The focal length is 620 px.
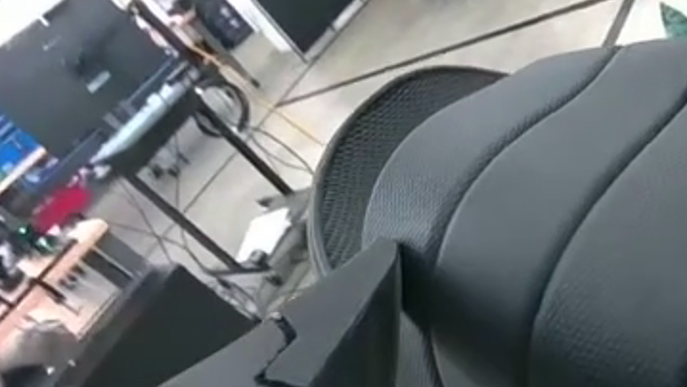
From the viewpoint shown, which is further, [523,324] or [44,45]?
[44,45]

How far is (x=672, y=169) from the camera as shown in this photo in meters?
0.081

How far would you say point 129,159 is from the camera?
2980 mm

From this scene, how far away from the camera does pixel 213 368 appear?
6.7 cm

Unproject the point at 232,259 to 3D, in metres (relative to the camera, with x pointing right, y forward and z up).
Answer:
(-0.540, 3.295, -0.327)

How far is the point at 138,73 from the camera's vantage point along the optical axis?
3.081 meters

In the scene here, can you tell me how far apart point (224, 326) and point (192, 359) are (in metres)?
0.172

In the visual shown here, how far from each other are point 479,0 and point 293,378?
4085 mm

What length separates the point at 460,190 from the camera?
103 millimetres

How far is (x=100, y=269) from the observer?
10.039 feet

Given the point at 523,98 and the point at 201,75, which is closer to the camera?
the point at 523,98

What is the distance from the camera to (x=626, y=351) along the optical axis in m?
0.073

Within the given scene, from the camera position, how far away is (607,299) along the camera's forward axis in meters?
0.076

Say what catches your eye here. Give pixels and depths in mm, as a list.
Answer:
- wide strap (601, 228): 82 mm

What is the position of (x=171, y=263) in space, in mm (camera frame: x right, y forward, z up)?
(-663, 2624, -271)

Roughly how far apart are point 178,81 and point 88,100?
1.277ft

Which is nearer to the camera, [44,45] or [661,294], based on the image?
[661,294]

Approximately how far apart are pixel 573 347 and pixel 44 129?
10.370 feet
